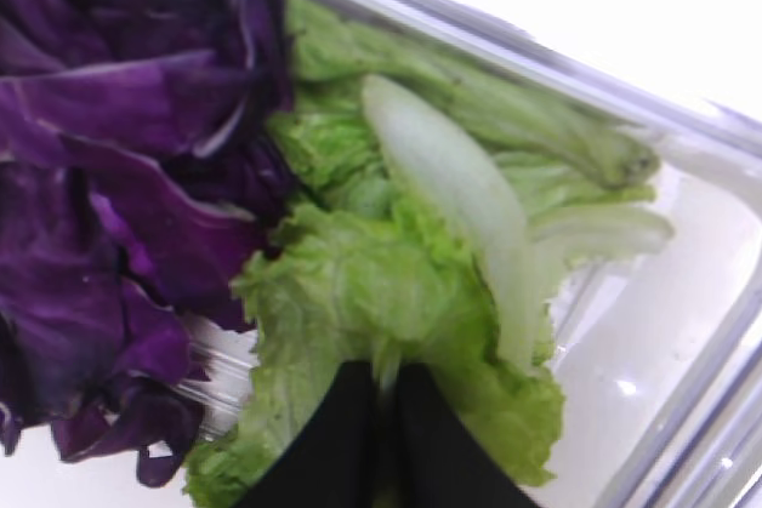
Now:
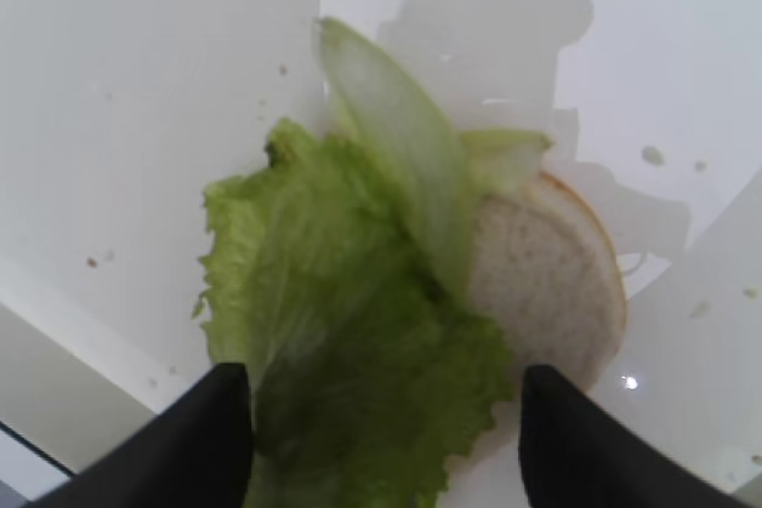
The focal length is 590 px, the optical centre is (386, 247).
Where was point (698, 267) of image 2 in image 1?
out of view
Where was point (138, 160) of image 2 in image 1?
out of view
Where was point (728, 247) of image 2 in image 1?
out of view
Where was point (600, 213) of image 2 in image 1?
out of view
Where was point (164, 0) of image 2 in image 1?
out of view
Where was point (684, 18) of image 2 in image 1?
out of view
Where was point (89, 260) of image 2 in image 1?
out of view
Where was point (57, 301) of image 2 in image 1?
out of view
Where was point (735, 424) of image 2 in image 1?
out of view
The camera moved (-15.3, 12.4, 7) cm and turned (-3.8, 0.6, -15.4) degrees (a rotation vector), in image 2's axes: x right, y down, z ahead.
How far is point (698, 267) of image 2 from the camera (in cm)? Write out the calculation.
Same point in image 1: out of view, so can't triangulate
Estimated depth ≈ 13.5 cm
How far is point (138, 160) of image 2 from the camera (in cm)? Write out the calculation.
Same point in image 1: out of view, so can't triangulate
Estimated depth ≈ 14.9 cm
